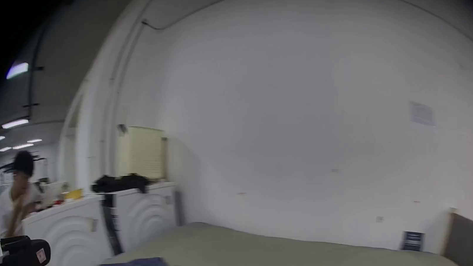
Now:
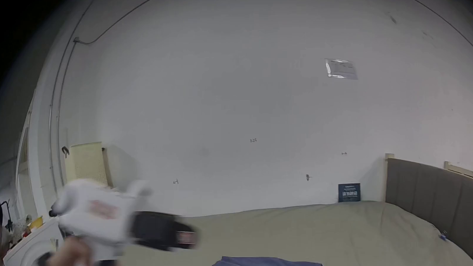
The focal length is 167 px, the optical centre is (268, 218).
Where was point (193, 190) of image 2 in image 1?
[260, 206]
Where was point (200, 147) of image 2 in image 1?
[278, 164]
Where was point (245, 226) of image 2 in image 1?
[319, 260]
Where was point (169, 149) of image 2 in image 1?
[242, 158]
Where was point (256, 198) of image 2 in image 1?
[325, 229]
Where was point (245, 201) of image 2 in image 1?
[313, 231]
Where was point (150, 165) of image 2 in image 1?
[217, 169]
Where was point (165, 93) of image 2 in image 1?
[247, 98]
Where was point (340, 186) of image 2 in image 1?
[405, 233]
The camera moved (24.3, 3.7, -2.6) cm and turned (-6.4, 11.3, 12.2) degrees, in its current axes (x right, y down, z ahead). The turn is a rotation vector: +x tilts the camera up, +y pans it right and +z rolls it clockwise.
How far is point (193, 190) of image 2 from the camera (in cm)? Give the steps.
Match in image 1: (260, 206)
Lens distortion: too large to triangulate
Depth by eye ≈ 116.1 cm
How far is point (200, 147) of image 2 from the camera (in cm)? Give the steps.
Match in image 1: (278, 164)
Lens distortion: too large to triangulate
Depth by eye ≈ 104.2 cm
